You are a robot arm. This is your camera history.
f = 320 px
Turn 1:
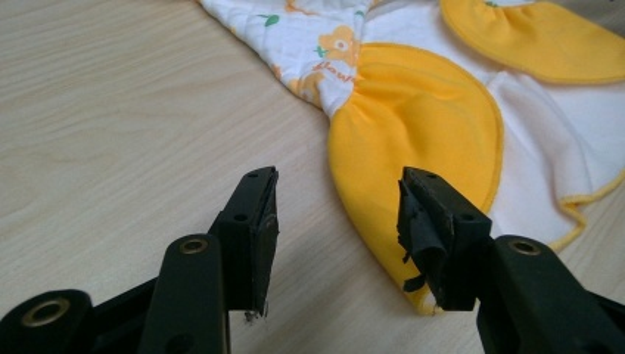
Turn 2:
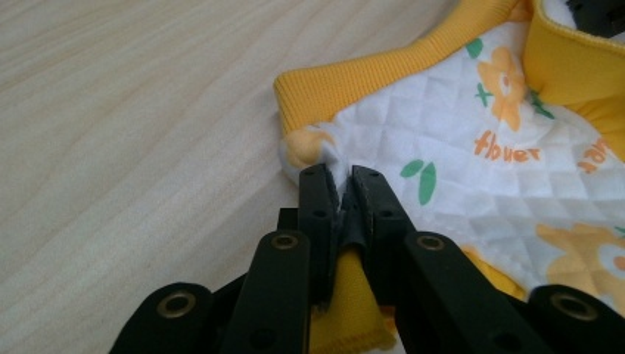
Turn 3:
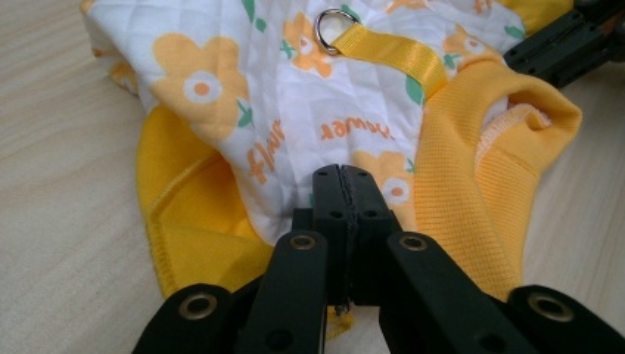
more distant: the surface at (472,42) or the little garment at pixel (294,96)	The surface at (472,42)
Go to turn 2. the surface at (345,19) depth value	14.7 cm
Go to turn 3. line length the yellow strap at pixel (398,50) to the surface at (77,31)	13.8 cm
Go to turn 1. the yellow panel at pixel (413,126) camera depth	15.0 cm
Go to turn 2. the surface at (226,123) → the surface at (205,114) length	0.9 cm
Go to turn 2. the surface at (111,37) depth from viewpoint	13.1 cm
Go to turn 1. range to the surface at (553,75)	18.4 cm
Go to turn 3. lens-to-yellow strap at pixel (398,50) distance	12.2 cm
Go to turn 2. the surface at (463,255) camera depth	6.5 cm
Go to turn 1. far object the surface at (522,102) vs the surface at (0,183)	The surface at (522,102)
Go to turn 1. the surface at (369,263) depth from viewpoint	12.6 cm
